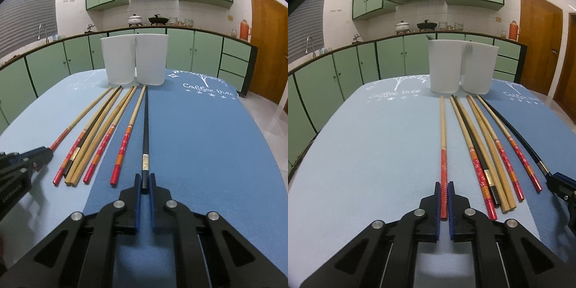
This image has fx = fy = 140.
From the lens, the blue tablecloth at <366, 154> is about 0.16 meters away.
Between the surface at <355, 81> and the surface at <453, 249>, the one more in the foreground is the surface at <453, 249>.
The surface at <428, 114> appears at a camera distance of 0.22 meters.
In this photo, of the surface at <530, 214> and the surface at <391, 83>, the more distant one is the surface at <391, 83>.
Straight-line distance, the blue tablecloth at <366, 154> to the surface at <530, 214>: 0.20 meters.
